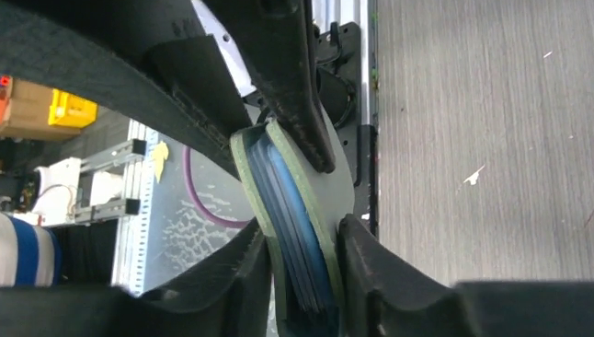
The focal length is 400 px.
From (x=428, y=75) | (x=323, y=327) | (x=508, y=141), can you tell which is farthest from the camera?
(x=428, y=75)

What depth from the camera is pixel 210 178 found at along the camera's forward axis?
0.624m

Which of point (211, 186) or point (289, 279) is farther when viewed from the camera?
point (211, 186)

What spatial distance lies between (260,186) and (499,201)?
291mm

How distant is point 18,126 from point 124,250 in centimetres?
294.5

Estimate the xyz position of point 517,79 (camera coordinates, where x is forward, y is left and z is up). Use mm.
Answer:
(344, -196, 79)

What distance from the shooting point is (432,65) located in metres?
0.403

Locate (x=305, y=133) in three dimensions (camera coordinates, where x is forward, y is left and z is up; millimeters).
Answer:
(116, -3, 10)

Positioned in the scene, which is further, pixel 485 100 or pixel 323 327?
pixel 485 100

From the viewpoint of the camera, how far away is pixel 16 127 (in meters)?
3.065

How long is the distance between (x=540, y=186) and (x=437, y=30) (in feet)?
0.620

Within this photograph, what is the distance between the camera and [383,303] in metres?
0.064

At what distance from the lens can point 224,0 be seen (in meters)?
0.072

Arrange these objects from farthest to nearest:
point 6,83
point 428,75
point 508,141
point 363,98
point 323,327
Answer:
point 6,83 > point 363,98 > point 428,75 > point 508,141 > point 323,327

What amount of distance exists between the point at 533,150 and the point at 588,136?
40 mm

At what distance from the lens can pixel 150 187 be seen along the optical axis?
74.3 cm

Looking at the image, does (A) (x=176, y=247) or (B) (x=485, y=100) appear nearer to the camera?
(B) (x=485, y=100)

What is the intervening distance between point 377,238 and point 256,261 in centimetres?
33.1

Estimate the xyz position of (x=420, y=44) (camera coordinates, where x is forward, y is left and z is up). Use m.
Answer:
(0.417, -0.132, 0.131)

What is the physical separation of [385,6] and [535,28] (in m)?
0.170

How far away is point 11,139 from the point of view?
4089mm

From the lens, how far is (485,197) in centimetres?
34.5

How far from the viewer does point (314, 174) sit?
12.3 centimetres
